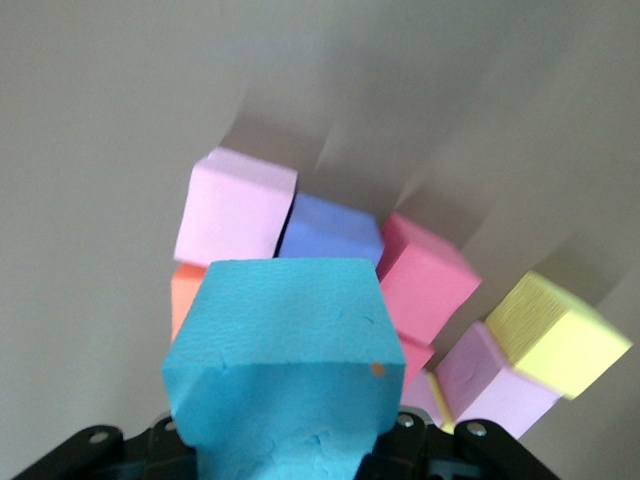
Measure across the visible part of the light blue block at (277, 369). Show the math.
Real span: about 5.8 cm
Opposite edges: (161, 369), (404, 369)
Apparent span = 404 - 161 = 243 px
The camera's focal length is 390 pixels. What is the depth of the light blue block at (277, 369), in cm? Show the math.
Depth = focal length * real span / apparent span = 390 * 5.8 / 243 = 9.3 cm
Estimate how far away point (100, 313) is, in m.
0.329
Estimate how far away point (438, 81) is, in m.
0.258
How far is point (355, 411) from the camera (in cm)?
9.9
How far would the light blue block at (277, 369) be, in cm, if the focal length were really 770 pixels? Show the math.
Depth = focal length * real span / apparent span = 770 * 5.8 / 243 = 18.4 cm
